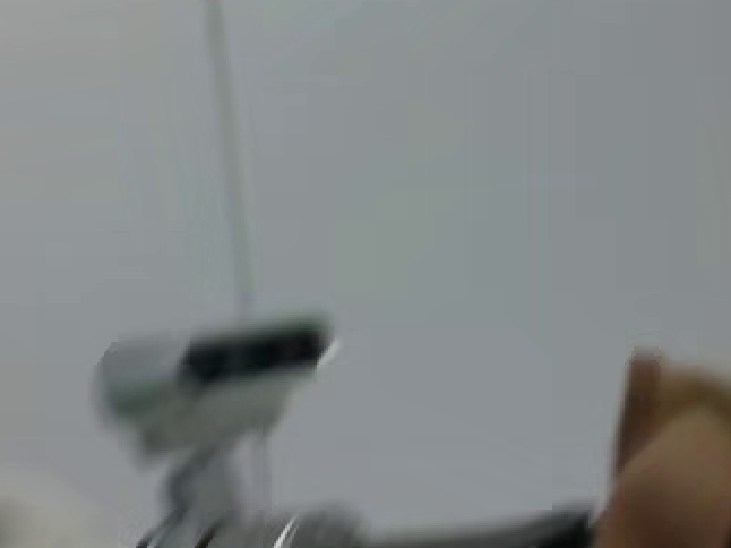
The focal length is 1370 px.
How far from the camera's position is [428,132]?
92.6cm

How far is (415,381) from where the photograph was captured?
3.063ft

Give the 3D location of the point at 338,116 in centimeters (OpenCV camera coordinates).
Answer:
(-1.8, -10.5, 91.0)

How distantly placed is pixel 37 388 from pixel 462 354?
280mm

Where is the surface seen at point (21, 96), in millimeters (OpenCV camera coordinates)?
(-214, -111, 860)

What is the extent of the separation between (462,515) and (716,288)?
9.65 inches

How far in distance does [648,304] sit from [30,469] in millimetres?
432

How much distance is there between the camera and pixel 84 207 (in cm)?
87.3

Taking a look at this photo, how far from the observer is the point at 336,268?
91.6 cm

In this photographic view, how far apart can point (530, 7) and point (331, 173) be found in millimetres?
183

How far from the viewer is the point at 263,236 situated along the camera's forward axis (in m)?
0.902

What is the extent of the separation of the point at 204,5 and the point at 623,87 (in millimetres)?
300

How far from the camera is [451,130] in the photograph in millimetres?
930

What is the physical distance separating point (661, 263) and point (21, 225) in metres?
0.440

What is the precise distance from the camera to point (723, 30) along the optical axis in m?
0.975

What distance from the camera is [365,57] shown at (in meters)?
0.912

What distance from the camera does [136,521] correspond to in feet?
2.918

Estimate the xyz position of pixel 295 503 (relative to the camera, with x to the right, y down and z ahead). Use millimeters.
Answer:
(-46, 151, 918)
